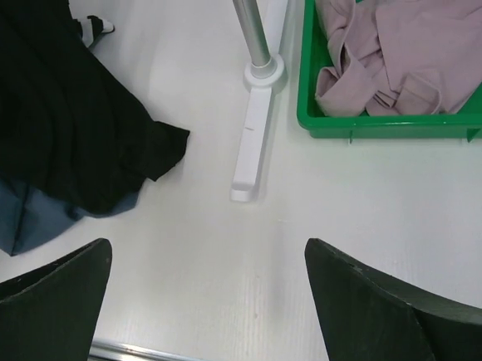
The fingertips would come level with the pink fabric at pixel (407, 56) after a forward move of 30.2 centimetres.
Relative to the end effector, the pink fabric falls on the right.
